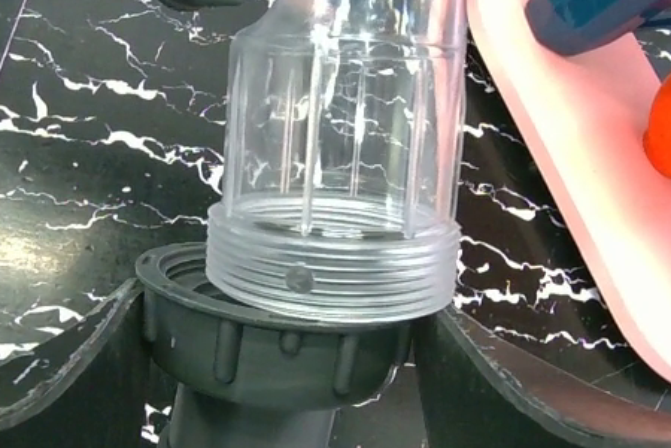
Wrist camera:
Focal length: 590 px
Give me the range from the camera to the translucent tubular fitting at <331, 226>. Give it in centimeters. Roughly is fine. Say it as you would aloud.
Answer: Eleven centimetres
